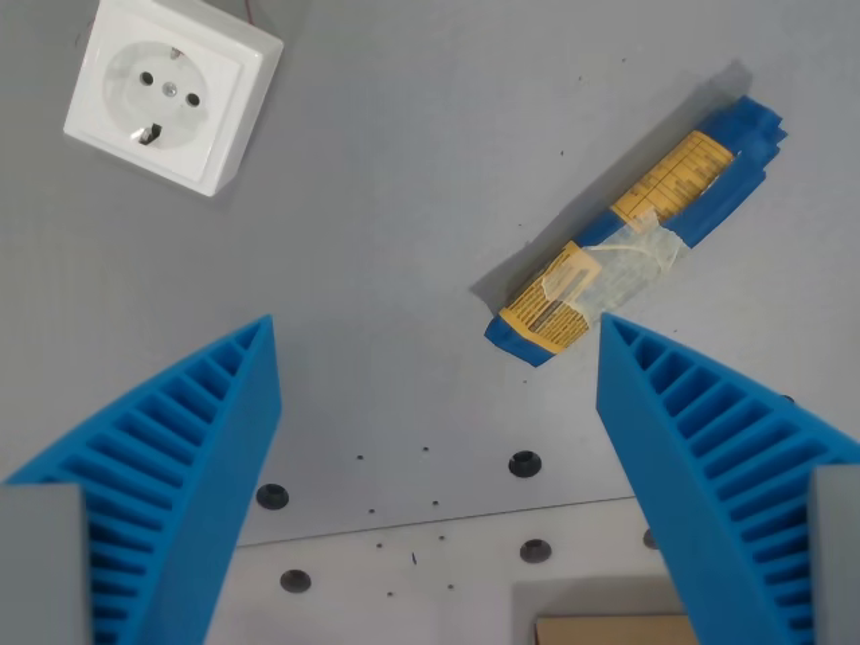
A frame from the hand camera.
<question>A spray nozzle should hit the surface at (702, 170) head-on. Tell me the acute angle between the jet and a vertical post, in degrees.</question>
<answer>~33 deg.</answer>
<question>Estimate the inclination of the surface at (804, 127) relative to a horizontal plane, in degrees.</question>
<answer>~0 deg.</answer>
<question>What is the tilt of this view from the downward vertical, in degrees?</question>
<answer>~25 deg.</answer>
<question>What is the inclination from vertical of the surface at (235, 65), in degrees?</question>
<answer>~81 deg.</answer>
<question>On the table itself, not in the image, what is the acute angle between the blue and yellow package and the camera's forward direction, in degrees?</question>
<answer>~46 deg.</answer>
